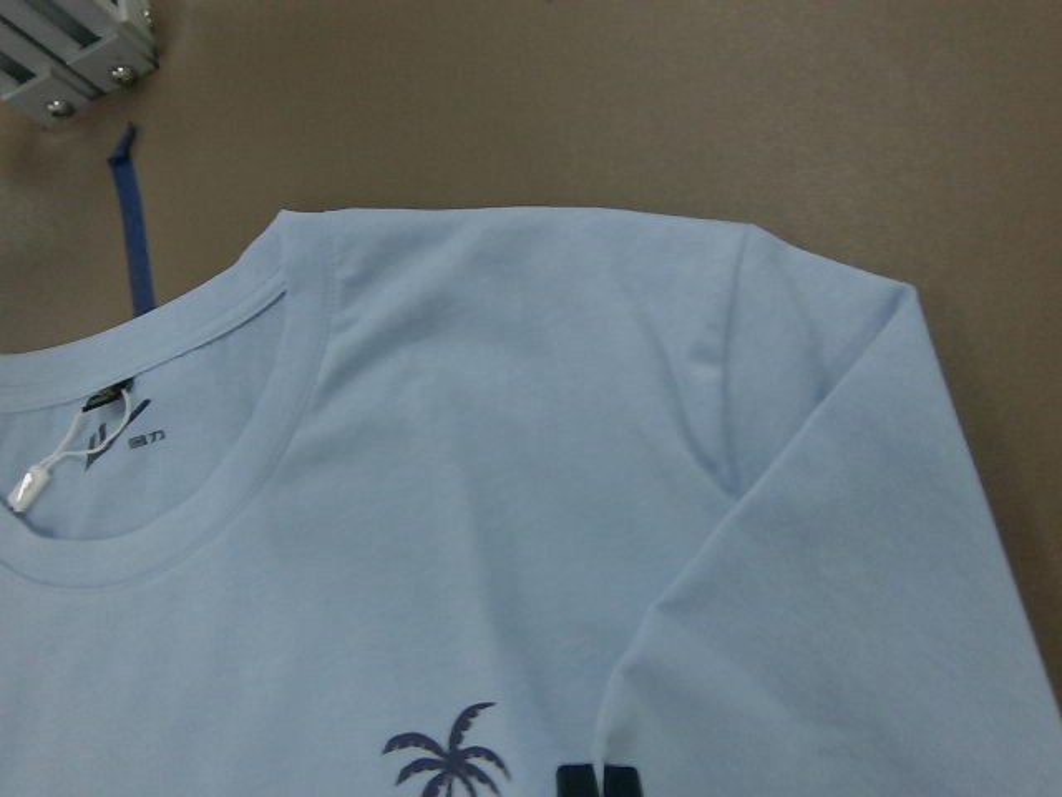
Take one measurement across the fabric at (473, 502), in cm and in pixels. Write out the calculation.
Real size ≈ 32.0 cm
Endpoints: (37, 502), (984, 502)
Size in pixels = 984 − 37 = 947 px
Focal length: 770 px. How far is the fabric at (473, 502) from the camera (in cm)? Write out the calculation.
Distance from the camera = focal length × real size ÷ size in pixels = 770 × 32.0 ÷ 947 = 26.0 cm
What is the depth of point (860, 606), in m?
0.20
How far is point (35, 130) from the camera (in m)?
0.34
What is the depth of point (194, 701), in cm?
25.4
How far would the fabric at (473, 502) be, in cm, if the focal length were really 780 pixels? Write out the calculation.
Distance from the camera = focal length × real size ÷ size in pixels = 780 × 32.0 ÷ 947 = 26.4 cm
